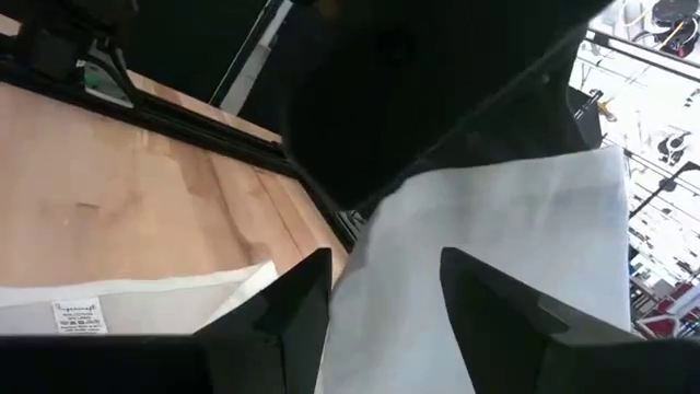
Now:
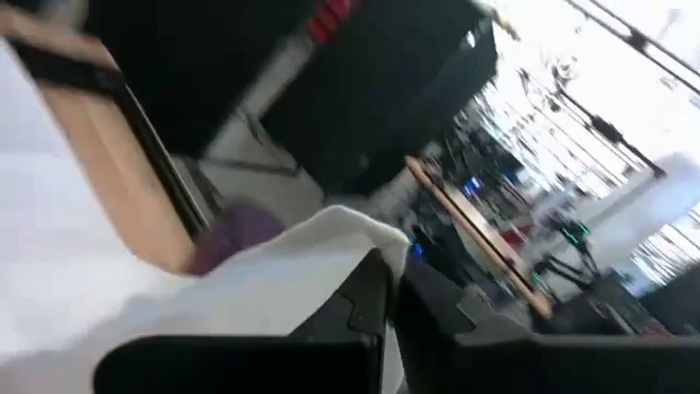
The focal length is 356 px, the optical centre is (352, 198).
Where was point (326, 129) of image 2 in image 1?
hidden
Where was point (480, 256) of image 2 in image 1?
hidden
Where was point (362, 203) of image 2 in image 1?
hidden
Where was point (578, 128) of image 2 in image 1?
out of view
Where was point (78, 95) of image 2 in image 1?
[276, 180]
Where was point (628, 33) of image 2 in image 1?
out of view
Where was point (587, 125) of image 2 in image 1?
out of view
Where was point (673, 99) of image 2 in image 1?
out of view
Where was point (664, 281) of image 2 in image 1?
out of view
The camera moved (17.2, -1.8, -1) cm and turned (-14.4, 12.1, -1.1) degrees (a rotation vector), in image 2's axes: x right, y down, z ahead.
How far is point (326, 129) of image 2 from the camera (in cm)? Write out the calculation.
Match in image 1: hidden, so can't triangulate
Estimated depth ≈ 283.0 cm
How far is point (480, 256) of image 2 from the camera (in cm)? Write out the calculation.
Match in image 1: hidden, so can't triangulate
Estimated depth ≈ 237.4 cm
